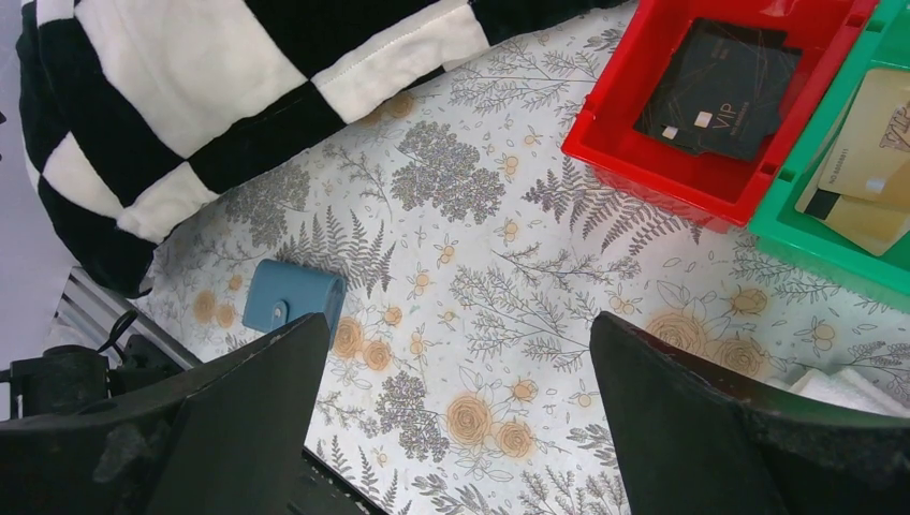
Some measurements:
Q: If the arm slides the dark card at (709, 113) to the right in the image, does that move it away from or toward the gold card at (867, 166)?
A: Toward
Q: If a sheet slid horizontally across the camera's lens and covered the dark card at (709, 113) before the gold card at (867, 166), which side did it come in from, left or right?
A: Left
